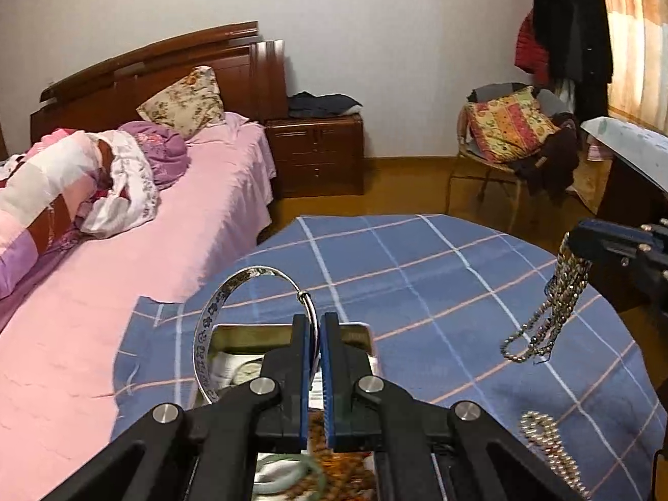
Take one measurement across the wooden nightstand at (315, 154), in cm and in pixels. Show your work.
Actual size ≈ 45.2 cm
Edges: (314, 118), (318, 197)
Size in the image = √((318 - 314)² + (197 - 118)²) = 79 px
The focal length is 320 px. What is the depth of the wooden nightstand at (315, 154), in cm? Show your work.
Distance from the camera = focal length × actual size / size in the image = 320 × 45.2 / 79 = 183.1 cm
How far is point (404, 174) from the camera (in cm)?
205.1
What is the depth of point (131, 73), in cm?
154.3
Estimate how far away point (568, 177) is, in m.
1.00
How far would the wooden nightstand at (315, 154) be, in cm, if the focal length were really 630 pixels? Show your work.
Distance from the camera = focal length × actual size / size in the image = 630 × 45.2 / 79 = 360.5 cm
